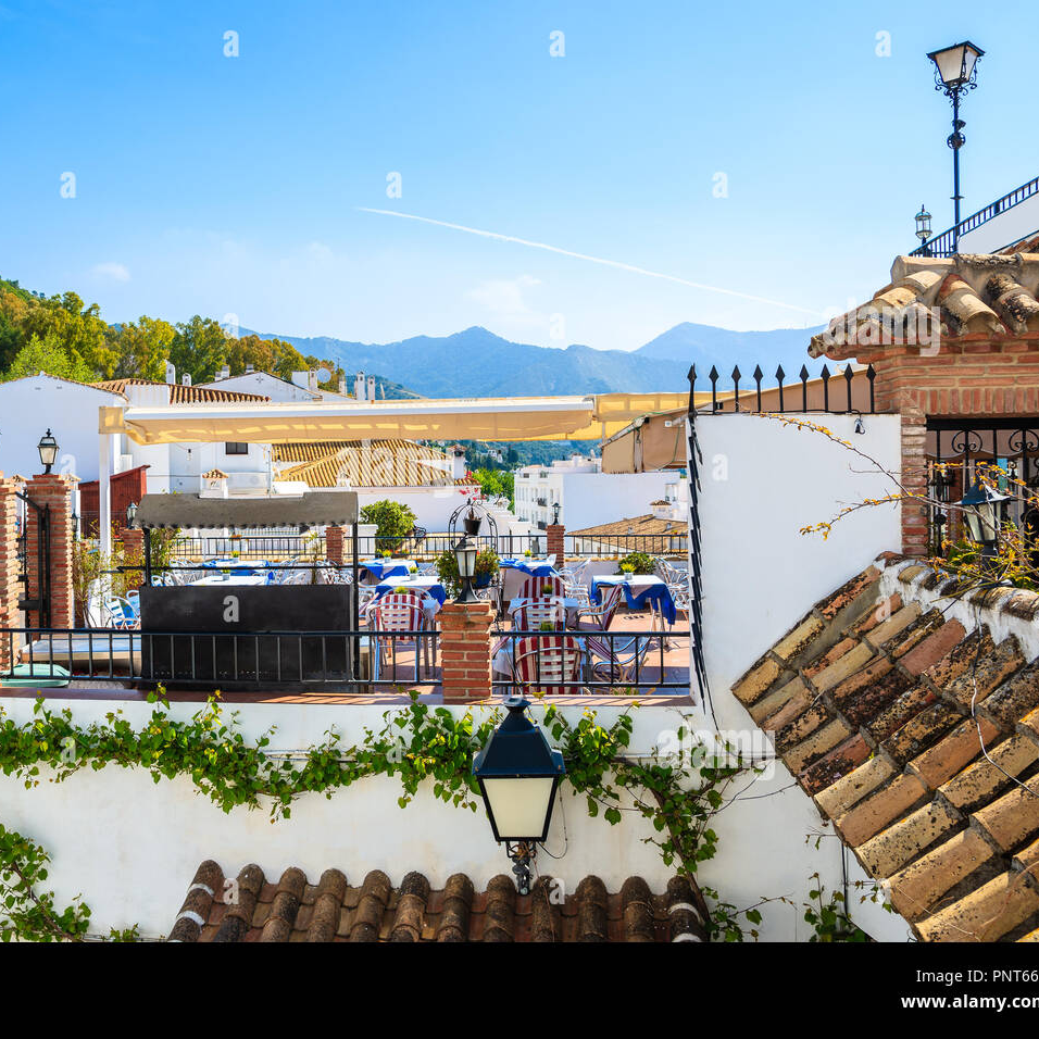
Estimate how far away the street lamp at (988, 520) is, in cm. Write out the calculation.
Edges: (993, 487), (976, 543)
Actual size ≈ 28.8 cm
Size in pixels = √((993 - 976)² + (543 - 487)²) = 59 px
Focal length ≈ 840 px
Depth = focal length · actual size / size in pixels = 840 · 28.8 / 59 = 410.0 cm
